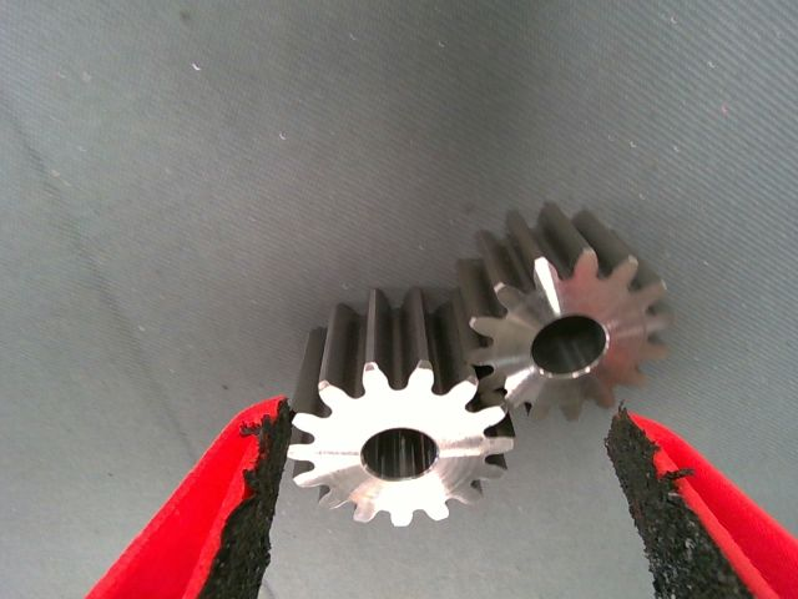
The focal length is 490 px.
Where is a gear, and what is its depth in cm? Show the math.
Position in the image: (397, 437)
Endpoints: (341, 305), (430, 517)
Size in the image = √((430 - 341)² + (517 - 305)²) = 230 px
Real size ≈ 5.5 cm
Depth = focal length × real size / size in the image = 490 × 5.5 / 230 = 11.7 cm
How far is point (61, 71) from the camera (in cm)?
9.1
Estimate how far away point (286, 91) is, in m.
0.095
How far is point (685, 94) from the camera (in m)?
0.099
